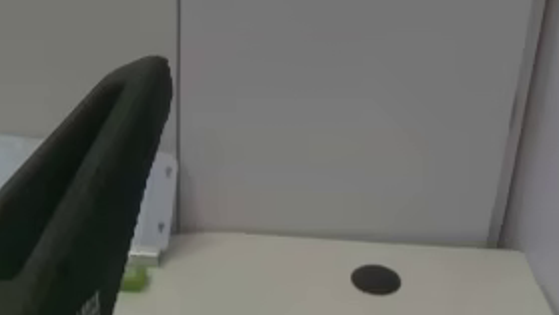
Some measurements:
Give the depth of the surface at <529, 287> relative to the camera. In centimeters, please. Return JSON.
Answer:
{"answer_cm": 76.3}
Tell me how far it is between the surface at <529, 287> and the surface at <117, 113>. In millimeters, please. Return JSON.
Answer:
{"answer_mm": 750}
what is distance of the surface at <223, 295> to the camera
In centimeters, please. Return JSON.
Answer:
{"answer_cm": 73.4}
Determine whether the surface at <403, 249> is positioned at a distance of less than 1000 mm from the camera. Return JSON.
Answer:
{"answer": true}
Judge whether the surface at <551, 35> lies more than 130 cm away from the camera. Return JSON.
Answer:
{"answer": false}
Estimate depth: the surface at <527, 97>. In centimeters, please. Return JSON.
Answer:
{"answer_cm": 80.5}
